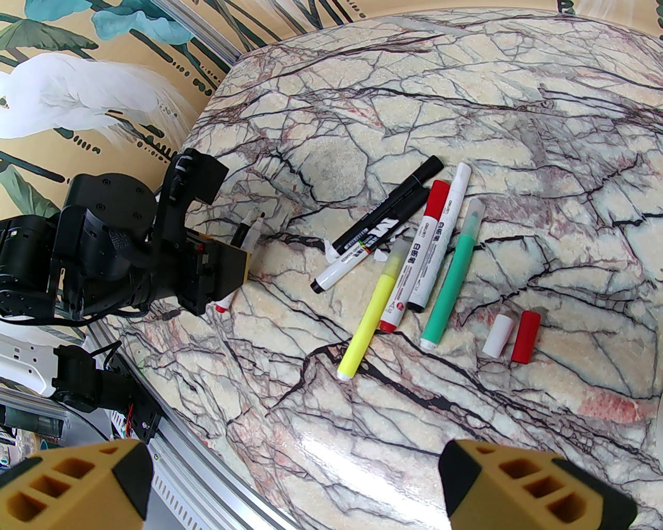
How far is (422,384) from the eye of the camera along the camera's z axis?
25.6 centimetres

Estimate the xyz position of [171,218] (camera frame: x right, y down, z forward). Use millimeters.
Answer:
(-115, -45, 296)

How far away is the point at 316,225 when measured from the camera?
15.06 inches

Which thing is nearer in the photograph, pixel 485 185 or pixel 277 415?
pixel 485 185

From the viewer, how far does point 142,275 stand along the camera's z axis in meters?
0.27

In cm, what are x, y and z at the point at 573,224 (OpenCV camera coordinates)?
(22.7, -3.7, 21.6)

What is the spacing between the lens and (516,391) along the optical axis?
207 millimetres

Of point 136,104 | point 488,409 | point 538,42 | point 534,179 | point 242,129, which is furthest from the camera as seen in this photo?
point 136,104

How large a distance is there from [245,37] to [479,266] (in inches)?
30.08

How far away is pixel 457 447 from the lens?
79 millimetres

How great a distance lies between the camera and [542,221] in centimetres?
23.5

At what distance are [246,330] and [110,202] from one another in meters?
0.23

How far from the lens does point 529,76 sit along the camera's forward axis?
0.27 metres

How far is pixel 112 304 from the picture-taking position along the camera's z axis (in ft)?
0.83

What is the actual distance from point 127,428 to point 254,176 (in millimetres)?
430

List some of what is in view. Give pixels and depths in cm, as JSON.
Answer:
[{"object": "red cap", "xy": [438, 197], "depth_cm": 28.9}, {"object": "green pen", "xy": [456, 279], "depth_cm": 25.9}, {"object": "yellow highlighter", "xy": [370, 315], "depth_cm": 29.2}, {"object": "black marker", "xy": [386, 207], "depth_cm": 31.9}]

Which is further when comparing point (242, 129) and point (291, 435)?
point (242, 129)

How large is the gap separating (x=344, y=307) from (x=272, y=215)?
16.5 cm
